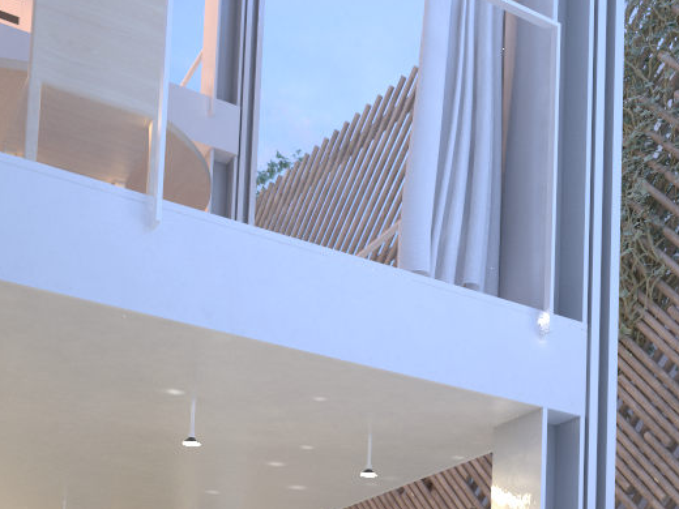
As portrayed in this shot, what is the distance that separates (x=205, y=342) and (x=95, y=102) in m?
0.40

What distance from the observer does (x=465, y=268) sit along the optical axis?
1.95 metres

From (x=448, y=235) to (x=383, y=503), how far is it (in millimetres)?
3586

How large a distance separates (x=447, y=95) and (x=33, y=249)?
2.89 feet

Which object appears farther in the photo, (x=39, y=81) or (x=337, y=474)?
(x=337, y=474)

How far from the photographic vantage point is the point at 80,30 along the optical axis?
183cm

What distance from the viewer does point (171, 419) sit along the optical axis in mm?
2004

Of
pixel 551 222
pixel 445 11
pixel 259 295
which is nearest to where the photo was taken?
pixel 259 295

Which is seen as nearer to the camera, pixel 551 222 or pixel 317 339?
pixel 317 339

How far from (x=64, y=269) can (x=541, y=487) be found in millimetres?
790

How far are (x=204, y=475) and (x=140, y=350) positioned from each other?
77 cm

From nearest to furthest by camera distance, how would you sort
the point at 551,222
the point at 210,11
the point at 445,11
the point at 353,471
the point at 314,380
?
1. the point at 314,380
2. the point at 551,222
3. the point at 445,11
4. the point at 353,471
5. the point at 210,11

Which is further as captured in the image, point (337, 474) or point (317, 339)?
point (337, 474)

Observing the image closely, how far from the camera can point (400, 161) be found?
6.20 meters

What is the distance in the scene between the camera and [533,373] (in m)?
1.82

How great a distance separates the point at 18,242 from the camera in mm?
1512

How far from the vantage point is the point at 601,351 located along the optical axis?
1926 mm

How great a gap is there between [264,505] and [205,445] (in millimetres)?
538

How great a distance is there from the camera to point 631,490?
13.1 feet

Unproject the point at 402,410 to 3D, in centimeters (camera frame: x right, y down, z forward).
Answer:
(10, 25, 187)

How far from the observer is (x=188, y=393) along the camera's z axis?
186cm

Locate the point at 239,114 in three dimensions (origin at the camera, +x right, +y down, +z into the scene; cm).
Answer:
(-32, -42, 398)

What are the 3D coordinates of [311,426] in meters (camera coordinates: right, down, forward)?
(-0.06, 0.30, 1.99)
